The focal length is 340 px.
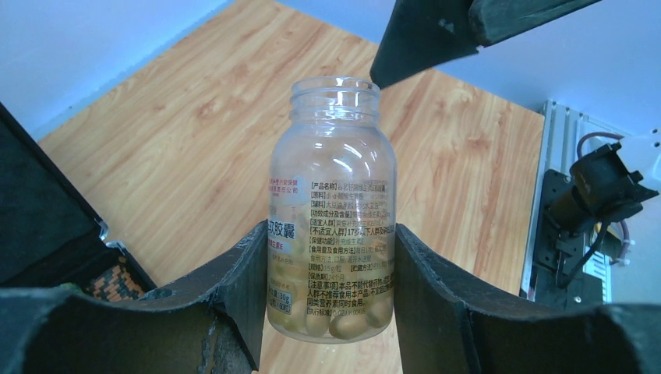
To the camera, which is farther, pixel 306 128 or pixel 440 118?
pixel 440 118

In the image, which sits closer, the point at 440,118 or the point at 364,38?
the point at 440,118

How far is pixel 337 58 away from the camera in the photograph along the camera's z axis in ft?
2.25

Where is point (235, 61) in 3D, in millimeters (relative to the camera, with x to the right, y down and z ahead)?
(-190, -244, 634)

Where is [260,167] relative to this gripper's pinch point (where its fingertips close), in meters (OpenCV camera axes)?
(-0.114, -0.051, 0.364)

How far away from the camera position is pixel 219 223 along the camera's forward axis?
17.88 inches

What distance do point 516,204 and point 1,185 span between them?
65.8 cm

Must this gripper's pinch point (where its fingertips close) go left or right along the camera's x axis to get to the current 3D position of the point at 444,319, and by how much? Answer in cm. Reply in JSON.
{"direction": "right", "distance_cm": 2.7}

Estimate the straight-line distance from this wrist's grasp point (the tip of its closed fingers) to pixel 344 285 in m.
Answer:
0.04

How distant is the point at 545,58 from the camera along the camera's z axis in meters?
0.67

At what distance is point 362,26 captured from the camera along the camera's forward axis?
77.4 cm

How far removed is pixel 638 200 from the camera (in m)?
0.42

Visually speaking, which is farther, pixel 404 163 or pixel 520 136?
pixel 520 136

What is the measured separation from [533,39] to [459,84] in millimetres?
158

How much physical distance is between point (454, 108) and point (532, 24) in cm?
58.6

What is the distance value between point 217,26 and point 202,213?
43.3 centimetres

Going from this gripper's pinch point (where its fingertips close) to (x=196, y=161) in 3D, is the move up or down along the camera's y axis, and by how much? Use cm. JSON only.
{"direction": "up", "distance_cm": 6.0}

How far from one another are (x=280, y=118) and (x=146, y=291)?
332 mm

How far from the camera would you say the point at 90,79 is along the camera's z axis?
21.29 inches

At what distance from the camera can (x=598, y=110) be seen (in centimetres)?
69.9

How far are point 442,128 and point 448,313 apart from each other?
23.23 inches

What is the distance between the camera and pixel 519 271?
487 millimetres

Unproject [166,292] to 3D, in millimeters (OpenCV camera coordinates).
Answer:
(-38, 23, 74)

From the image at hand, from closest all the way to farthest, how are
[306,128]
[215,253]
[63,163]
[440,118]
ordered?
[306,128] < [215,253] < [63,163] < [440,118]

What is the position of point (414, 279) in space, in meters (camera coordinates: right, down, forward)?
(0.024, 0.028, 0.104)

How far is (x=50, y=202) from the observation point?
0.34 m

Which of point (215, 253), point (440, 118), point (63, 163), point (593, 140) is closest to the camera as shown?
point (215, 253)
